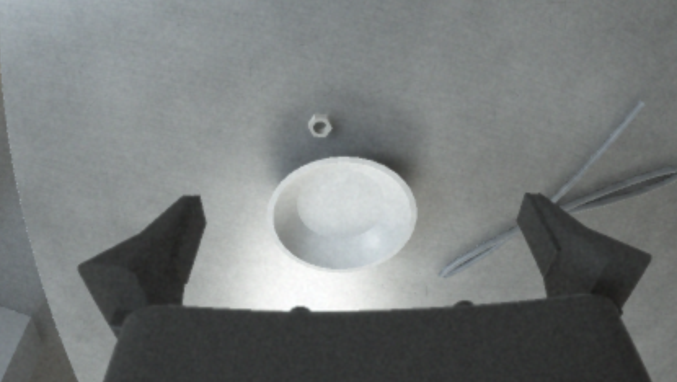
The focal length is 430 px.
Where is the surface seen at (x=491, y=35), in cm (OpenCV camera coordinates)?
(6.9, -7.0, 17.8)

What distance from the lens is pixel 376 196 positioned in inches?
8.84

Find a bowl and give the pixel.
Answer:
[341, 214]

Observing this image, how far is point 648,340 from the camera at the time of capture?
357mm

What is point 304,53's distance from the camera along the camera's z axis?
0.182 metres

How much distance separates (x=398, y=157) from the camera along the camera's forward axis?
0.707ft

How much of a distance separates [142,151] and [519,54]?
19.3 centimetres

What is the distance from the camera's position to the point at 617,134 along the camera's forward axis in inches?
8.10

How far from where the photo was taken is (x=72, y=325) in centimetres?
29.9

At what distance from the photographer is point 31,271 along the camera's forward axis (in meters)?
1.131

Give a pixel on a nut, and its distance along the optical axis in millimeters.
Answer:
(320, 131), 203 millimeters

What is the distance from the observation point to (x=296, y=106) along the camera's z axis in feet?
0.648

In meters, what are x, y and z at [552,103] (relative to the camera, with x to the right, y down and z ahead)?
(0.109, -0.044, 0.199)
